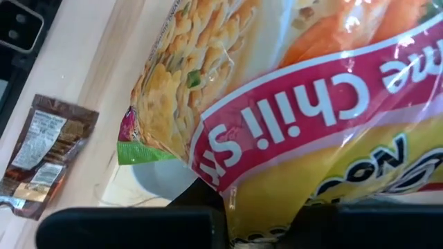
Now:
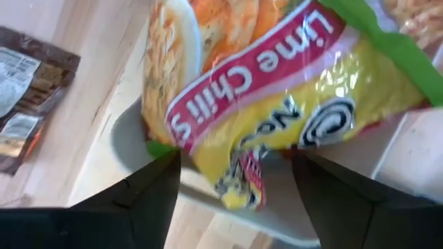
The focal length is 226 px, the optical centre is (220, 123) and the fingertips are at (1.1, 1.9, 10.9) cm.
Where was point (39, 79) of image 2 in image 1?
[65, 133]
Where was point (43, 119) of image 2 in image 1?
[66, 167]
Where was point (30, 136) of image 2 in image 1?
[54, 182]
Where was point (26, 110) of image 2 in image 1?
[53, 159]
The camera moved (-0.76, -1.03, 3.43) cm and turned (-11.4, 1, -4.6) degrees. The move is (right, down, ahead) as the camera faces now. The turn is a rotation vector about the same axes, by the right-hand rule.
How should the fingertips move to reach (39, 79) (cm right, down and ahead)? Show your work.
In image 1: (65, 133)
Lens distortion: small
Corrected for the turn = (65, 133) rotated by (11.4, -1, 4.6) degrees = (58, 75)
Shift in x = 58 - 39 = 19 px
Pixels from centre = 58 - 220 = -162 px
Depth = (focal length * move right - pixels from centre * move ahead) / shift = (226 * (-0.76) - (-162) * 3.43) / 19 = (-171.76 - (-555.66)) / 19 = 383.9 / 19 = 20.2 cm
Right of the camera = (x - centre x) * depth / focal length = (39 - 220) * 20.2 / 226 = -16.2 cm
Down from the camera = (y - centre y) * depth / focal length = (79 - 123) * 20.2 / 226 = -3.9 cm
Offset = (right, down, depth) - fingertips = (-16.2, -3.9, 20.2) - (1.1, 1.9, 10.9) = (-17.3, -5.8, 9.3) cm
Between the fingers? no
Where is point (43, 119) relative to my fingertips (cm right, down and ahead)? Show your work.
In image 1: (66, 167)
Lens distortion: small
Corrected for the turn = (66, 167) rotated by (11.4, -1, 4.6) degrees = (61, 109)
Shift in x = 61 - 43 = 18 px
Pixels from centre = 61 - 220 = -159 px
Depth = (focal length * move right - pixels from centre * move ahead) / shift = (226 * (-0.76) - (-159) * 3.43) / 18 = (-171.76 - (-545.37)) / 18 = 373.61 / 18 = 20.8 cm
Right of the camera ~ -16.5 cm
Down from the camera ~ -0.3 cm
Offset = (right, down, depth) - fingertips = (-16.5, -0.3, 20.8) - (1.1, 1.9, 10.9) = (-17.6, -2.2, 9.9) cm
Between the fingers? no
